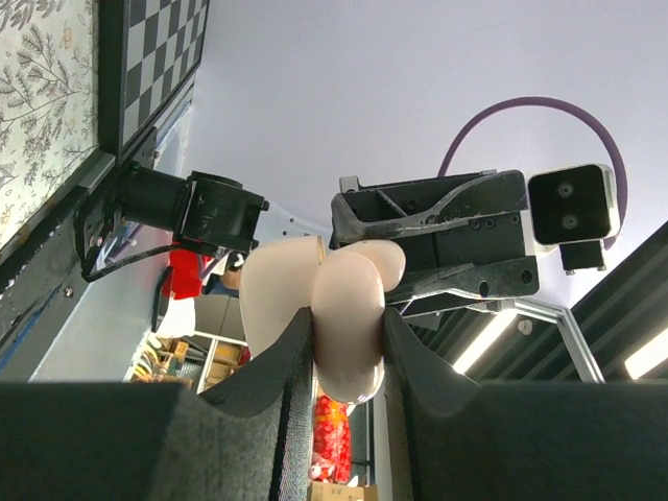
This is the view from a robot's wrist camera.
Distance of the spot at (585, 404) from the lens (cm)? ~3.2 centimeters.
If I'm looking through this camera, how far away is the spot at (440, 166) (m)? ~0.807 meters.
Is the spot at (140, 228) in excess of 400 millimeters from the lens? Yes.
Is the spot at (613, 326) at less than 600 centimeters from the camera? Yes.
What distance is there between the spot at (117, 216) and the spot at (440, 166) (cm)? ~54.5 centimeters.
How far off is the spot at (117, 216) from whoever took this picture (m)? ~0.483 meters.
